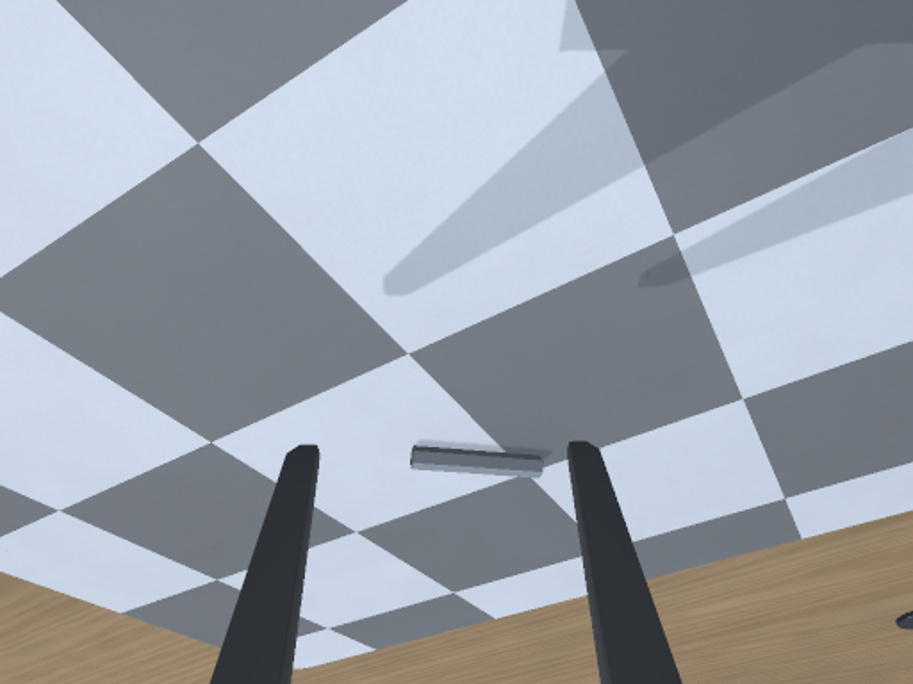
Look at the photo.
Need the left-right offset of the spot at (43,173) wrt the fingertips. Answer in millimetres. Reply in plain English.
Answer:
Lining my fingers up with the spot at (43,173) takes a sideways move of 62 mm to the left.
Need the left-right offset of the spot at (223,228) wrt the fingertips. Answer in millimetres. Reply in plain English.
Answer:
Lining my fingers up with the spot at (223,228) takes a sideways move of 37 mm to the left.
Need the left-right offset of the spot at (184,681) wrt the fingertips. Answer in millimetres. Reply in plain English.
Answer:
Lining my fingers up with the spot at (184,681) takes a sideways move of 123 mm to the left.
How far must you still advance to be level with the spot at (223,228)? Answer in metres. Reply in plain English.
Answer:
Depth-wise, along the approach, the spot at (223,228) lies in front of the fingers by 0.028 m.
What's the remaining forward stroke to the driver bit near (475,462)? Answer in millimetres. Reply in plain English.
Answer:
The gripper's remaining advance to be level with the driver bit near (475,462) is 22 mm.
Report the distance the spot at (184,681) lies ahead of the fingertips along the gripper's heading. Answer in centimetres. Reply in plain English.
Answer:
The remaining forward travel before the fingers are even with the spot at (184,681) is 1.7 cm.
